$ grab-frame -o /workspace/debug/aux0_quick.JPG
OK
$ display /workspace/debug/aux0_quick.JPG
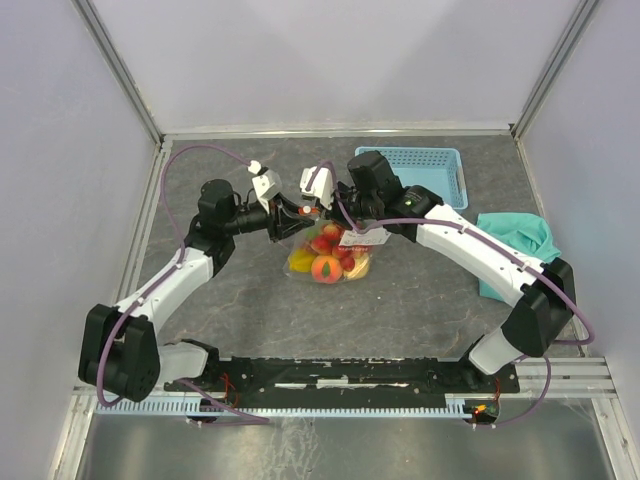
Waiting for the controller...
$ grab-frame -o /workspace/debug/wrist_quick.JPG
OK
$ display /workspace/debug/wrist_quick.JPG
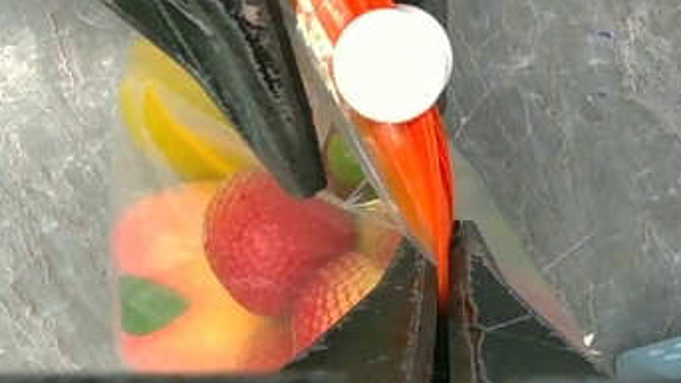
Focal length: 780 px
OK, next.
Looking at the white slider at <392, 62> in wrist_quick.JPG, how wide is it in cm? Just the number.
1.6
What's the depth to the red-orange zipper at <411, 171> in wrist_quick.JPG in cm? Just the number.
11.4
